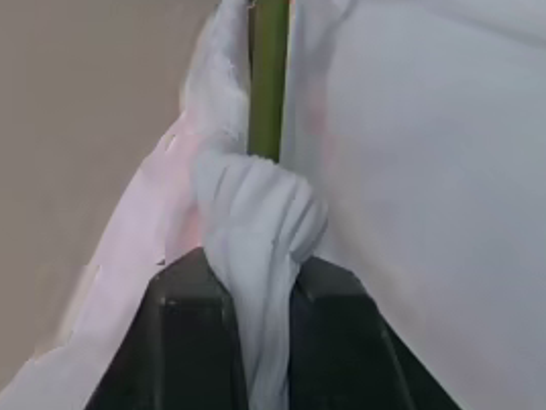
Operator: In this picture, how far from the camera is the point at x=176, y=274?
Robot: It's about 0.081 meters away.
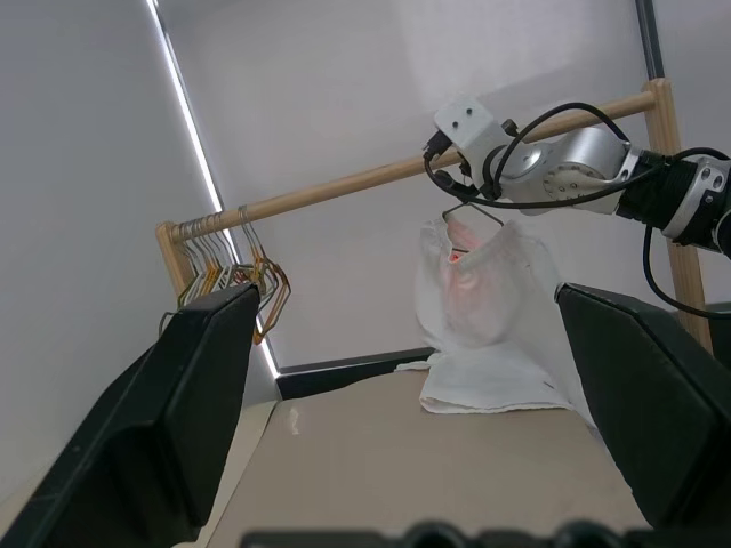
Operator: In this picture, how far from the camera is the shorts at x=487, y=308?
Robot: It's about 0.707 meters away.
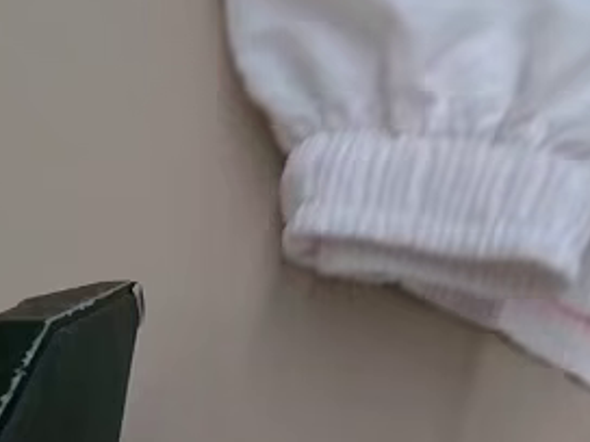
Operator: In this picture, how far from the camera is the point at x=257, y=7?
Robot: It's about 0.214 meters away.
